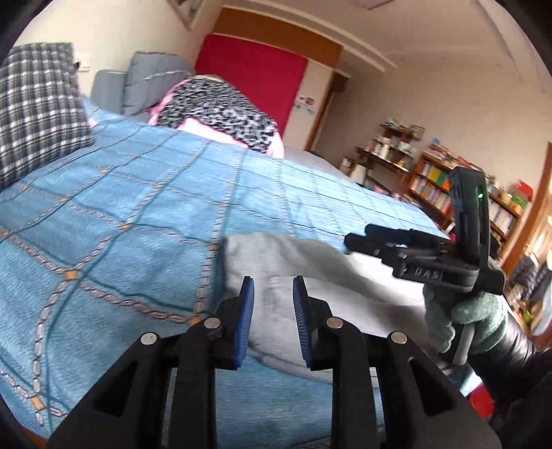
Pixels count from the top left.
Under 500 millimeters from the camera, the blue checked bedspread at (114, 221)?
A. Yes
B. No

A

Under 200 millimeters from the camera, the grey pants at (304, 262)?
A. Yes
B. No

B

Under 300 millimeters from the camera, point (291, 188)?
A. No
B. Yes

A

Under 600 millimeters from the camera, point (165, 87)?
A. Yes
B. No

B

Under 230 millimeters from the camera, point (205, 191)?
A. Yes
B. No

B

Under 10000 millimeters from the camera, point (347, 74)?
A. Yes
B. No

A

